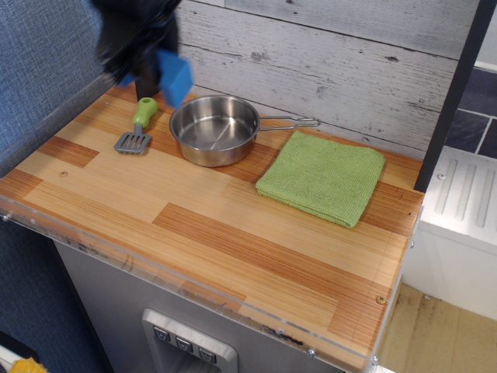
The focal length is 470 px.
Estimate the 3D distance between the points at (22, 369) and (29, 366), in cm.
0.4
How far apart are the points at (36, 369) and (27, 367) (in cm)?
0.6
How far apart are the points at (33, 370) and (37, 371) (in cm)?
0.3
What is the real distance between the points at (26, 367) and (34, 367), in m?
0.004
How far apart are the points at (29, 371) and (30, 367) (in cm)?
0.2
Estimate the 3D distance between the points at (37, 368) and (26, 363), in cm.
0.8
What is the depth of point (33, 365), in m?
0.251
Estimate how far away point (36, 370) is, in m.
0.249
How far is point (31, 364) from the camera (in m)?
0.251
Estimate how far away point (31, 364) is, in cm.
25.1
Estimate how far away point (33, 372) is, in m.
0.248
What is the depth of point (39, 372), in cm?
24.8
